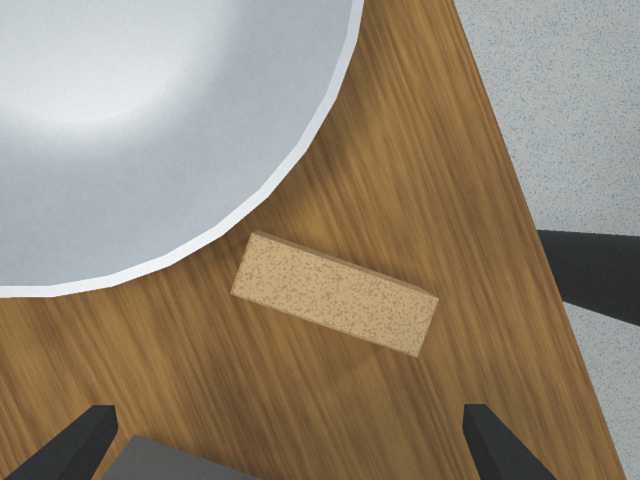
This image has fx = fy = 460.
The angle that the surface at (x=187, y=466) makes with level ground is 90 degrees.
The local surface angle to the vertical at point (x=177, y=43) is 90 degrees.
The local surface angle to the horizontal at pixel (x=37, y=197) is 33 degrees.
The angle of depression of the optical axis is 86 degrees.
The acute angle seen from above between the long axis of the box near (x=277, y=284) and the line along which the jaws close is 20 degrees.
